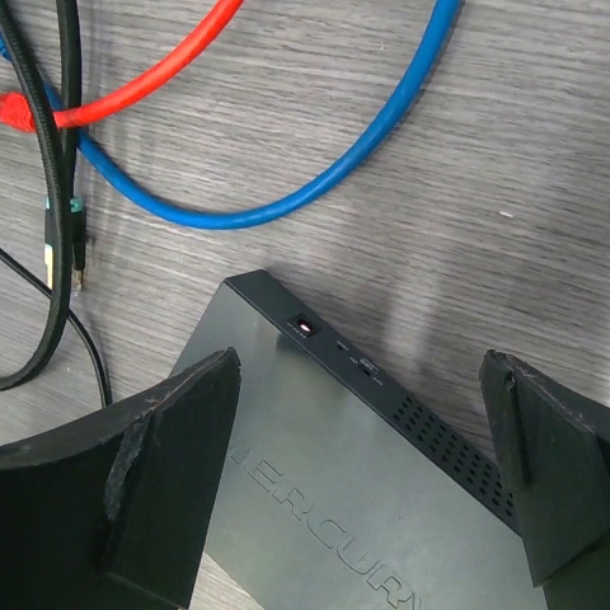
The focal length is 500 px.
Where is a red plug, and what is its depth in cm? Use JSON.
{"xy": [10, 108], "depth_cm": 19.8}
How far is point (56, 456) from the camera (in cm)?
6.9
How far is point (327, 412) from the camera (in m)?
0.162
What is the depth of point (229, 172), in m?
0.184
